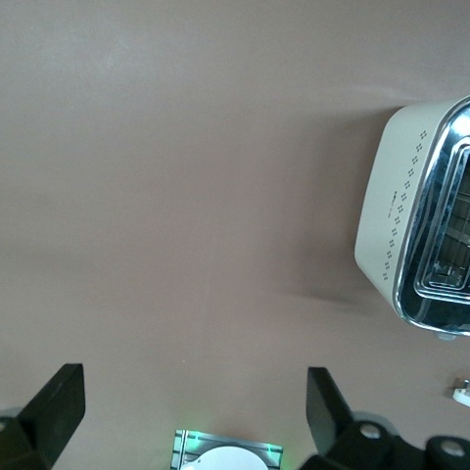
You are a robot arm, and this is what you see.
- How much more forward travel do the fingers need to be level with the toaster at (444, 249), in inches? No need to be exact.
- About 10 inches.
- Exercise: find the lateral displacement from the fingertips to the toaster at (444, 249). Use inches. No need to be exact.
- It's 10 inches right.
